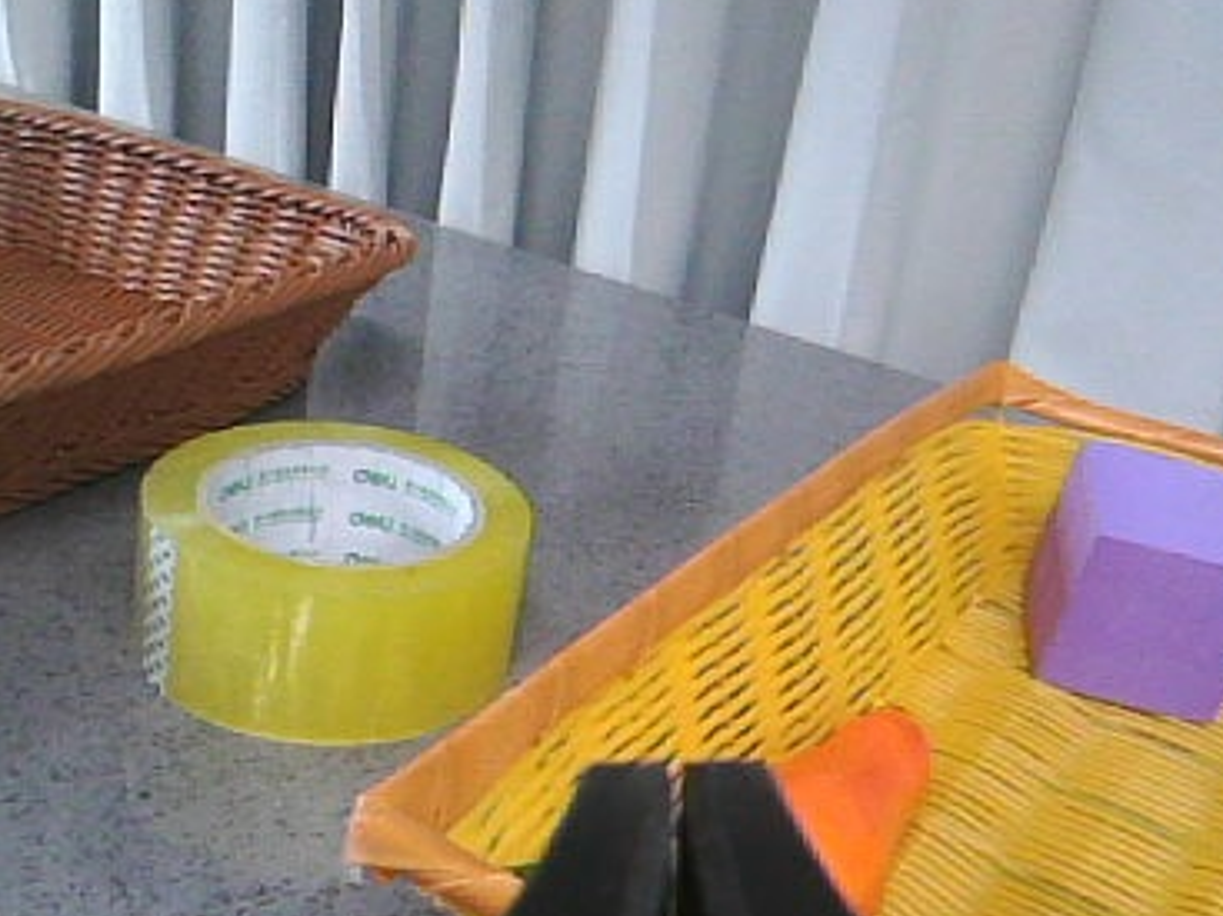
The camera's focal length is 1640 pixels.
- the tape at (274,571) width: 10.4 cm.
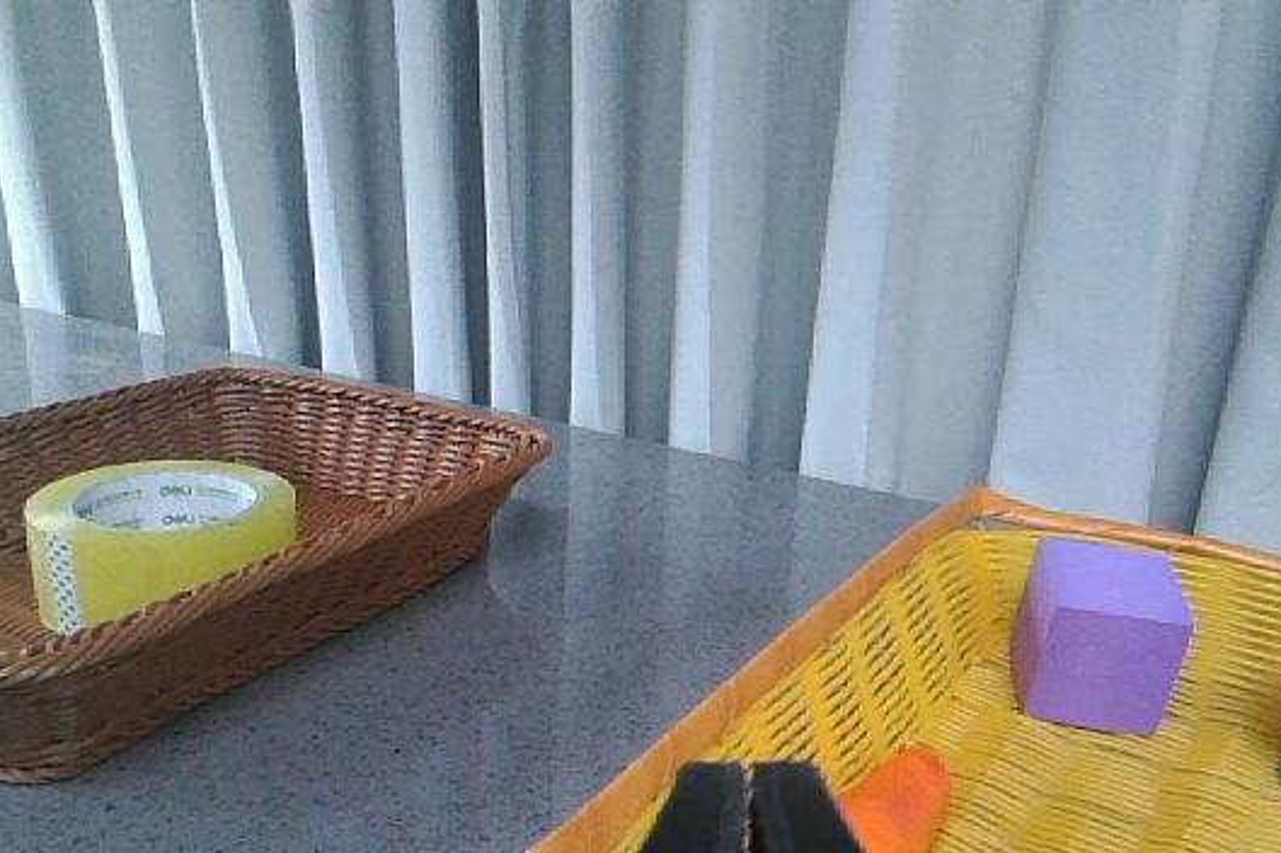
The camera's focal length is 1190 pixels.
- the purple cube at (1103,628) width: 7.5 cm.
